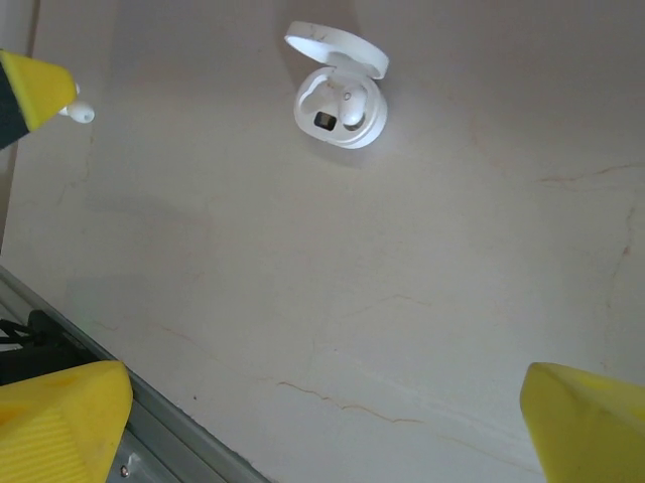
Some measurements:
farther-by the metal rail at pixel (x=151, y=442) vs the earbud at pixel (x=78, y=113) (mm)	69
the case at pixel (x=342, y=100) range from camera (mm)	214
distance the earbud at pixel (x=78, y=113) to the metal rail at pixel (x=151, y=442) (mm)	265
the spot at pixel (x=287, y=82) camera distance (mm)	267
camera-to-spot at pixel (x=276, y=38) distance (mm)	275
